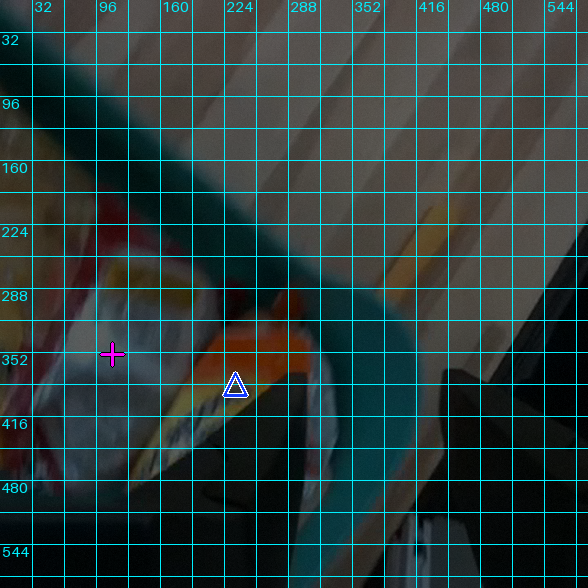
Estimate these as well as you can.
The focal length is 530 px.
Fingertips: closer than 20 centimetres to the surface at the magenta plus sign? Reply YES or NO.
YES

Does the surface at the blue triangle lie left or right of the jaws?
Left

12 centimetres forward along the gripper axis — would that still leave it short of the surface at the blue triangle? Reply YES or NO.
NO

